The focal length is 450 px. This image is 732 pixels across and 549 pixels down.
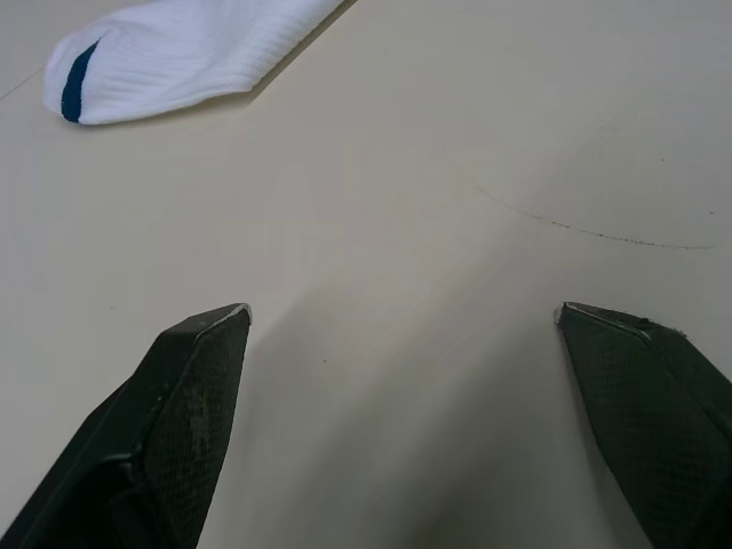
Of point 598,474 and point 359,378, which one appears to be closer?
point 598,474

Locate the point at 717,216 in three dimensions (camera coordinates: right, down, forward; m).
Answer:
(0.085, -0.014, 0.106)

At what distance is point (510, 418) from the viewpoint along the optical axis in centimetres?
9.8

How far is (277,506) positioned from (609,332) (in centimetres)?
7.8

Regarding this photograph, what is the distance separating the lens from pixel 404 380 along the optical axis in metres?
0.108

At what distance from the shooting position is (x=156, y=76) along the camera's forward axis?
0.194 metres

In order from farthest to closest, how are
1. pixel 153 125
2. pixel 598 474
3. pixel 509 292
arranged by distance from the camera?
pixel 153 125 > pixel 509 292 > pixel 598 474

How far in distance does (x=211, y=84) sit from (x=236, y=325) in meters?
0.131

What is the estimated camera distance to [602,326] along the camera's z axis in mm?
80

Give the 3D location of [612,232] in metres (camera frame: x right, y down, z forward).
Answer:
(0.062, -0.010, 0.111)

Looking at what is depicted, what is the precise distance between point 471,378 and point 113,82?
19.7 cm

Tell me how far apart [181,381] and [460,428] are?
0.204 ft

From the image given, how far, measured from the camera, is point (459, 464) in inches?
3.78

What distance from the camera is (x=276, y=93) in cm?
17.9

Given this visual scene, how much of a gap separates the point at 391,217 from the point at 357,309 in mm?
30

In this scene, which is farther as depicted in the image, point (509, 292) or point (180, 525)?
point (509, 292)

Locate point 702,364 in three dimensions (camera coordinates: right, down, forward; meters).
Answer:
(0.050, 0.013, 0.065)

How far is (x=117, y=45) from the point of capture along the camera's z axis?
0.204 m

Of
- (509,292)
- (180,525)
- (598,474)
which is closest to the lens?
(180,525)

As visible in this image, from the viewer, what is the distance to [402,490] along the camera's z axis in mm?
97

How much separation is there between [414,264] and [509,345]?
3.3 cm

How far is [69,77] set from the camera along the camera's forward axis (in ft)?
0.651

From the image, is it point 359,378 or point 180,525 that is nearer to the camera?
point 180,525
